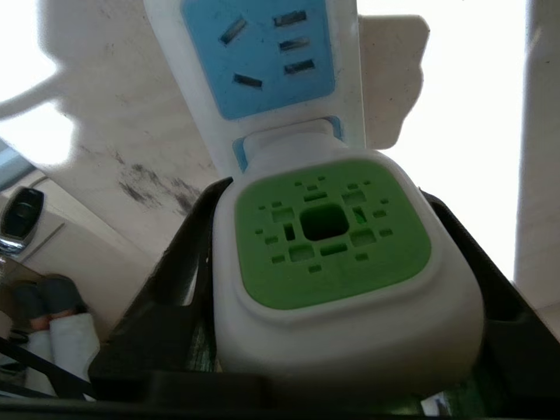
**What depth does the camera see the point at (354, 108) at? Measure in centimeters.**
11.4 centimeters

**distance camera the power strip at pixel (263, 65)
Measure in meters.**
0.102 meters

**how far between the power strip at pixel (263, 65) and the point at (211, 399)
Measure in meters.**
0.081 meters

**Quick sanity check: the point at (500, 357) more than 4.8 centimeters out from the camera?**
yes

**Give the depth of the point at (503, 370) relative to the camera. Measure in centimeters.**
6.5 centimeters

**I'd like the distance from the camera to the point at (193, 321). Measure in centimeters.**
7.7 centimeters

